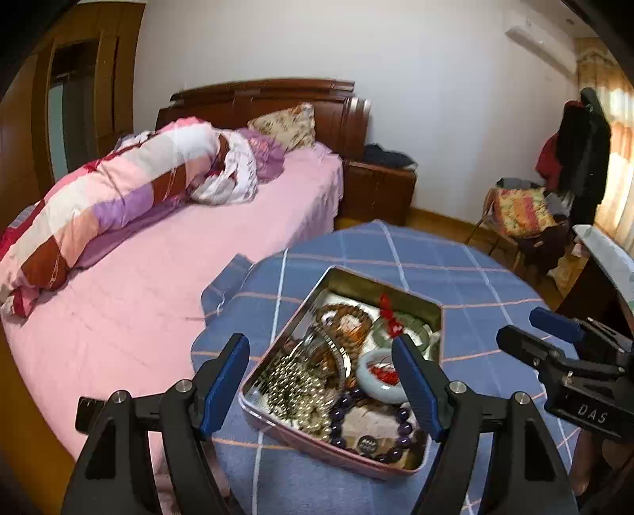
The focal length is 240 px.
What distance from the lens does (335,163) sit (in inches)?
58.57

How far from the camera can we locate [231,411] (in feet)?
0.593

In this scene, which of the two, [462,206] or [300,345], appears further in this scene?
[462,206]

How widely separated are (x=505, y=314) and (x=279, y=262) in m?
0.380

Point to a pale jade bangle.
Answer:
(379, 376)

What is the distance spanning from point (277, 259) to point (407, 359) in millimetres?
288

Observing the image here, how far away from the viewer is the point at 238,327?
25.5 centimetres

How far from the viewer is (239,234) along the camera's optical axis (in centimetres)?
69.4

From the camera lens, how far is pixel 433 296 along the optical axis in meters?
0.340

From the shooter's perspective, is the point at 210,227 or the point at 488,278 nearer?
the point at 488,278

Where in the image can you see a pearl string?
[295, 386]

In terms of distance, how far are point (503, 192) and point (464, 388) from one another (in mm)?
1699

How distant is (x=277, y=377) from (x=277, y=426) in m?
0.054

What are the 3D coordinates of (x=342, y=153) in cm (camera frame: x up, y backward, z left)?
(89.2, -165.0, -17.1)

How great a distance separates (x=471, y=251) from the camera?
450 mm

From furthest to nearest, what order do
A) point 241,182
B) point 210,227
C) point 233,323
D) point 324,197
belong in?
point 324,197, point 241,182, point 210,227, point 233,323

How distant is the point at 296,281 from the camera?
32.3cm

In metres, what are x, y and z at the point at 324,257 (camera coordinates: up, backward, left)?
(0.024, -0.376, -0.008)

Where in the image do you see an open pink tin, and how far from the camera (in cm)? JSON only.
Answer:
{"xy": [317, 448], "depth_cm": 13.9}

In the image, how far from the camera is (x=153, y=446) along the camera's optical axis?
215 mm
